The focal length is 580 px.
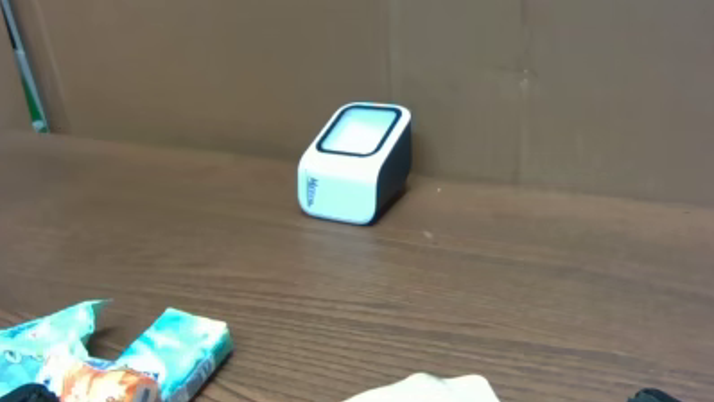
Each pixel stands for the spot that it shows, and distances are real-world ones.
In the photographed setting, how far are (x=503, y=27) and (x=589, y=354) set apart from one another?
33.8cm

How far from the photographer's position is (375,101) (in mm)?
678

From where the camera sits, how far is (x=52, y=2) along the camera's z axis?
872mm

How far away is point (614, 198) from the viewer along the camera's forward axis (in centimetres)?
58.7

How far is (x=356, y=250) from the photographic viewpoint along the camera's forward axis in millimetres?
530

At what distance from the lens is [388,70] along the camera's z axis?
656mm

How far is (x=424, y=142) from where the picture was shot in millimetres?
670

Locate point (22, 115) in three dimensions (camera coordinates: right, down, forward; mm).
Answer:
(-624, -159, 1069)

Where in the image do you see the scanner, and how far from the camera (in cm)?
(356,164), 56.3 cm

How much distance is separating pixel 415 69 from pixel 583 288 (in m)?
0.305

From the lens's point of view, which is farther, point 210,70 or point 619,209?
point 210,70

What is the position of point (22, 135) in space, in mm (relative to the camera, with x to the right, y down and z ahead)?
(-576, -113, 986)

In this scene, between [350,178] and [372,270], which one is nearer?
[372,270]

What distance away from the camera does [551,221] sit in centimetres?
55.3

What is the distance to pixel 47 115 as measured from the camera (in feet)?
3.253

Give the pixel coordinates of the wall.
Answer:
[639, 26]

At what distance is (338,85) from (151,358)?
420 mm

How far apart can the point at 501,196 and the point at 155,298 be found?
0.355 m

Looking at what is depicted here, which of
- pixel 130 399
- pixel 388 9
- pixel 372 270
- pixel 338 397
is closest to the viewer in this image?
pixel 130 399
